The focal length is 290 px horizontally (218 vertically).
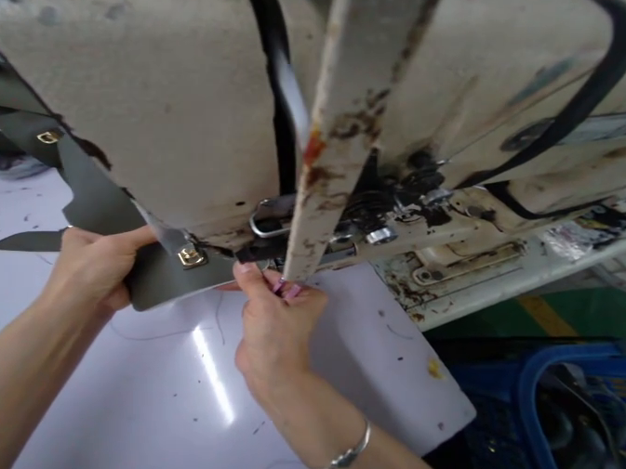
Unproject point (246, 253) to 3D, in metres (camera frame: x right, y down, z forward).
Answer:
(-0.039, 0.014, 0.180)

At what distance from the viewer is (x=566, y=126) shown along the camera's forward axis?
109 millimetres

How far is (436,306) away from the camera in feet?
1.382

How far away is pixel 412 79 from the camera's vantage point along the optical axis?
6.9 cm

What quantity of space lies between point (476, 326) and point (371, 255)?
1.146 m

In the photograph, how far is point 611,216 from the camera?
0.541m

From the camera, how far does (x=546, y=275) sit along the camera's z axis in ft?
1.556

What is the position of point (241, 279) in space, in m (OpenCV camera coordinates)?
(-0.058, 0.049, 0.253)

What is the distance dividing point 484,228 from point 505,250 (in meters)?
0.189

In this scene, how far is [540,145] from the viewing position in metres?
0.122

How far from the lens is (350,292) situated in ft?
1.334

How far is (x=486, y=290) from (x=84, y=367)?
53.2 centimetres

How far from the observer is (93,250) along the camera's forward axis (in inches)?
8.97

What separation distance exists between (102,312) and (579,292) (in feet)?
5.853

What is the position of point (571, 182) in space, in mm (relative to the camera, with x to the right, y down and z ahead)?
(217, -58, 224)

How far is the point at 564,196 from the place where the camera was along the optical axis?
242mm
